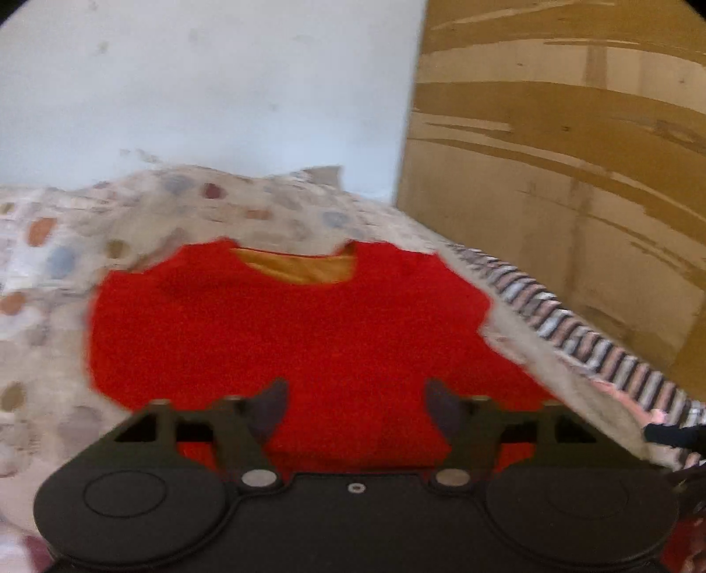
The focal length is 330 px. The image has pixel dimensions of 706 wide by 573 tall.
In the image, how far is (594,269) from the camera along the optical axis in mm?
678

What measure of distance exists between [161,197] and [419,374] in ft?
1.487

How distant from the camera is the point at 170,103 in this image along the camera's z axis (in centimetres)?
94.6

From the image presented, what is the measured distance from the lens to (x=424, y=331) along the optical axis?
1.114 ft

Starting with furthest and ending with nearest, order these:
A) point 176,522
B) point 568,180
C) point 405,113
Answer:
point 405,113 → point 568,180 → point 176,522

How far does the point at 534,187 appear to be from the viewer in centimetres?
82.0

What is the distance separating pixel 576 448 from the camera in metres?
0.061

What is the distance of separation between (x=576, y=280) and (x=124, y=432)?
0.928 metres

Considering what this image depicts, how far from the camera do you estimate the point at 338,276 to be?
16.98 inches

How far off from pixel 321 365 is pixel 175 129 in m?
1.242

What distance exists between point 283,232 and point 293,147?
943 mm

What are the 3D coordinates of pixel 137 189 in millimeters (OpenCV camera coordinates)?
(-360, -188, 428)

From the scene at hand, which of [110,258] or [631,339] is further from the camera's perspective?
[631,339]

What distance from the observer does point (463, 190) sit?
3.615ft

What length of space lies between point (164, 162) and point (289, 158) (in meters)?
0.524

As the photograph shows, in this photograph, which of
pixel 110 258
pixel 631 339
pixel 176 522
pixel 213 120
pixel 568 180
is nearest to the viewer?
pixel 176 522

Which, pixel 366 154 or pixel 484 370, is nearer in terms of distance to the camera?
pixel 484 370

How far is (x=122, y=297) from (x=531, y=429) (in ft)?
1.150

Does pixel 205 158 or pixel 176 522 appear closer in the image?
pixel 176 522

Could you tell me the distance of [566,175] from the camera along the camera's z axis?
0.712 meters

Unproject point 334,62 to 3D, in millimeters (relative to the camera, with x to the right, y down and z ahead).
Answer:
(-97, -1020, 1115)

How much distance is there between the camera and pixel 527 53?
0.710 m

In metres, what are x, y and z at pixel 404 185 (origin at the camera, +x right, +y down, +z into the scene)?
(0.215, -0.542, 1.427)
